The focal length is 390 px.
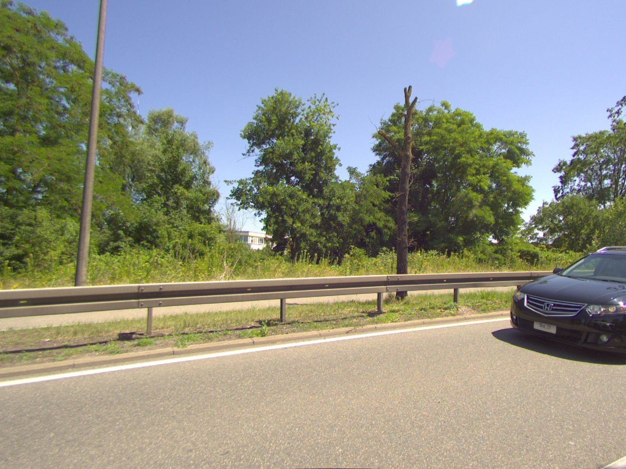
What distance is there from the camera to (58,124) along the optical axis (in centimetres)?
1766

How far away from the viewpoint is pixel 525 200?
87.0 feet

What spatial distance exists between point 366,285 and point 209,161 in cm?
2380

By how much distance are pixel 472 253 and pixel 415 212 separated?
4187 millimetres

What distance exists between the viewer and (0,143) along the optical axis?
48.6ft

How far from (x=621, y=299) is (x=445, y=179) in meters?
20.3

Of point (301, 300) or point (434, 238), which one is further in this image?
point (434, 238)

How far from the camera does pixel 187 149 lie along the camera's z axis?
28.6 meters

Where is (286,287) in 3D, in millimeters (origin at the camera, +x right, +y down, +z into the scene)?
(-403, 813, 6110)

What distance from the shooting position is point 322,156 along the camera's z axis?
69.2ft

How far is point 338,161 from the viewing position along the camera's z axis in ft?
72.0

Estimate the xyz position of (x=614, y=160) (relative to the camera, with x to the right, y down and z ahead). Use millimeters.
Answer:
(27708, -6580, 33765)

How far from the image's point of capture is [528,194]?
84.6 ft

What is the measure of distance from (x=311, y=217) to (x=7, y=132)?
45.4ft

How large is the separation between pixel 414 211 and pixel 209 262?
15219mm

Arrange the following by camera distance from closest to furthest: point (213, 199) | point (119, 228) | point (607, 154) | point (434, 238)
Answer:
point (119, 228)
point (434, 238)
point (213, 199)
point (607, 154)

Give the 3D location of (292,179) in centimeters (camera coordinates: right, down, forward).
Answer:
(-116, -306, 2257)

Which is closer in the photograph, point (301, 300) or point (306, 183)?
point (301, 300)

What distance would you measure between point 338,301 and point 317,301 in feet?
1.52

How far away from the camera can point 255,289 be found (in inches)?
232

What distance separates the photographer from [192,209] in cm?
2348

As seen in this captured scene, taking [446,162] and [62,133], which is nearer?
[62,133]

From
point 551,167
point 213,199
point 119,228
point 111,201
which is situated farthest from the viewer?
point 551,167
